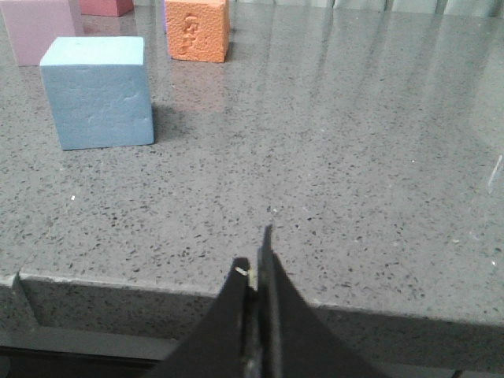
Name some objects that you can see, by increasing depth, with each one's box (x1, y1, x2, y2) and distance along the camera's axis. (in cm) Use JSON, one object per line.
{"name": "light blue block", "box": [40, 37, 154, 150], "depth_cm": 24.6}
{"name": "pink block", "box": [0, 0, 83, 65], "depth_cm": 37.0}
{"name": "orange block", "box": [165, 0, 230, 62], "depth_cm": 40.2}

